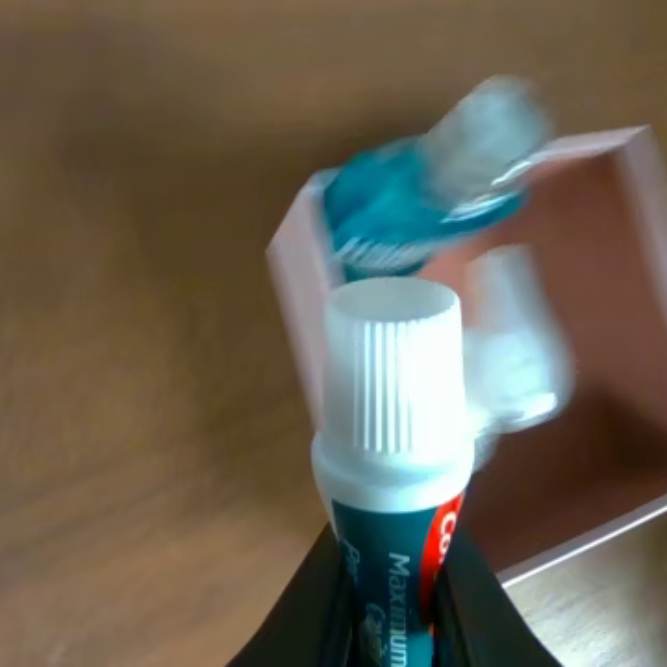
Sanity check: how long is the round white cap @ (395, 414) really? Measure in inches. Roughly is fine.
1 in
